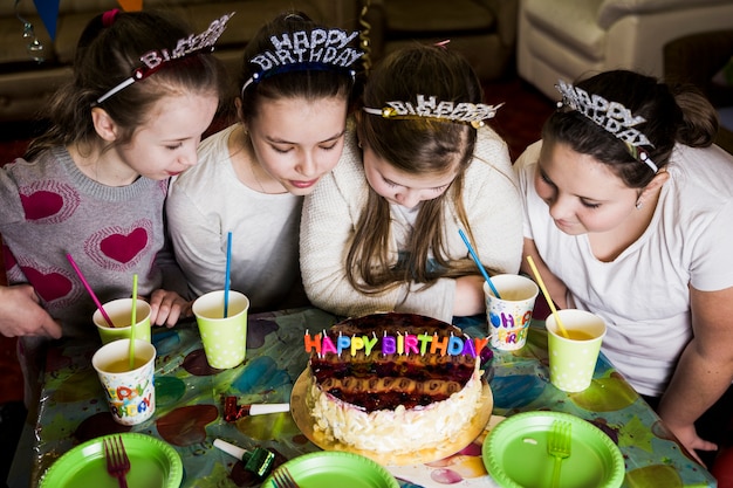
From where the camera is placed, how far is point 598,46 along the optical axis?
4.34 metres

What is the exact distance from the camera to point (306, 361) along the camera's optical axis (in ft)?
4.88

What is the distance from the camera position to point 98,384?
143 cm

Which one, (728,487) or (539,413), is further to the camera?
(728,487)

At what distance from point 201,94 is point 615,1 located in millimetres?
3179

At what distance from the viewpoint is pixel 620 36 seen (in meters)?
4.22

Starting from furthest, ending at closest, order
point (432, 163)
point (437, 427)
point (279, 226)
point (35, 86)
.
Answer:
point (35, 86) → point (279, 226) → point (432, 163) → point (437, 427)

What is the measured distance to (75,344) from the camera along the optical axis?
1.55 meters

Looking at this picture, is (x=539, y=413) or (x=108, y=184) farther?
(x=108, y=184)

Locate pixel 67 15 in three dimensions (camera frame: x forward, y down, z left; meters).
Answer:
(4.83, -1.39, 1.82)

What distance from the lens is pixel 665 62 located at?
126 inches

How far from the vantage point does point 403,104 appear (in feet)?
5.07

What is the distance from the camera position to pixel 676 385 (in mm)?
1818

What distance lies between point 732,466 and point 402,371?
0.78 metres

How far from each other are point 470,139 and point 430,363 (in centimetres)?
51

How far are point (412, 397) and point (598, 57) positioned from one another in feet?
11.6

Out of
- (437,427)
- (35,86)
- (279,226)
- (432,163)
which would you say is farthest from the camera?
(35,86)

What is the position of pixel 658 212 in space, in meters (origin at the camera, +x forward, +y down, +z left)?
(1.67, -0.07, -0.62)

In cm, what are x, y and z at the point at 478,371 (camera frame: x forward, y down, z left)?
(135, 22, -19)

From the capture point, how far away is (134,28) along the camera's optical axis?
155 cm

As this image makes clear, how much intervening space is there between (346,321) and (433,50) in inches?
23.0

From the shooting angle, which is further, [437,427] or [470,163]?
[470,163]

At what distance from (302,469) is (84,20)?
418cm
